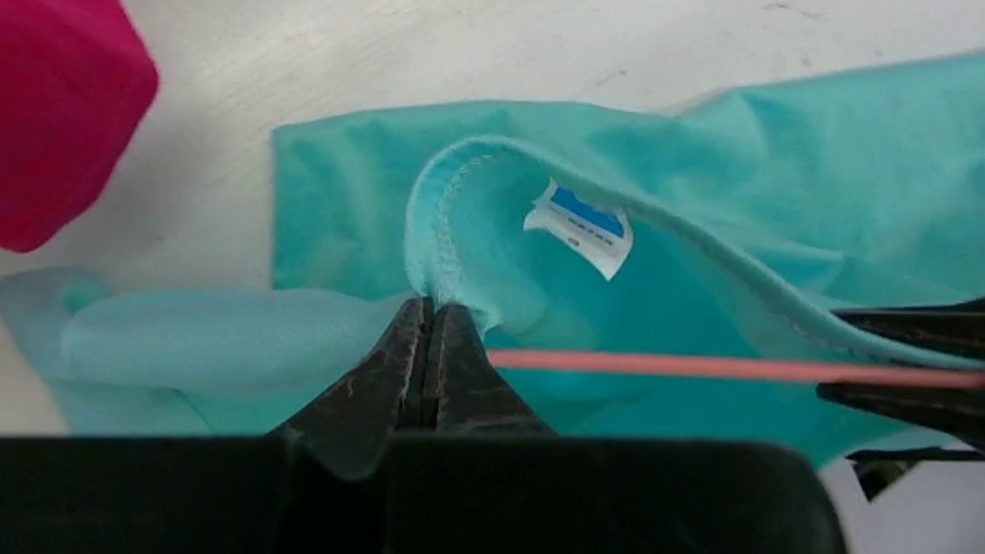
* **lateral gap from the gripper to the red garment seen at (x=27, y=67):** left: 9.0 cm
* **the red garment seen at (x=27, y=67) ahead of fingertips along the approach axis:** 4.2 cm
